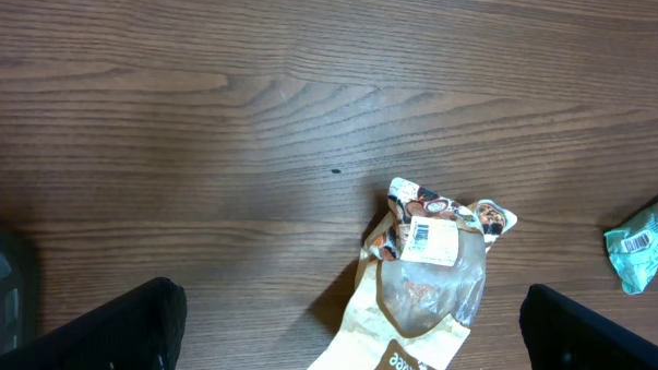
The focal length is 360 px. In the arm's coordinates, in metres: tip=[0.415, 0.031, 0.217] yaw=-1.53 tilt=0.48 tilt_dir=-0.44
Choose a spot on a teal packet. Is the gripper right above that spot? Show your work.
Teal packet: at (653, 242)
Where the gripper would land: (290, 203)
Gap right in the picture: about 0.380 m
Gap up in the picture: about -0.047 m
Picture right, in the arm's axes = (cos(yaw), sin(yaw)) = (cos(-1.53), sin(-1.53)) = (0.041, -0.999)
Picture up, in the arm's axes = (-sin(yaw), cos(yaw)) = (0.999, 0.041)
Move = gap right * picture right + gap up * picture up = 0.380 * (0.041, -0.999) + (-0.047) * (0.999, 0.041) = (-0.031, -0.382) m
Target = tip + move = (0.415, 0.031) + (-0.031, -0.382) = (0.384, -0.351) m
Distance to move = sqrt((-0.031)^2 + (-0.382)^2) = 0.383 m
Lined up (within 0.02 m)? 0.383 >= 0.02, so no
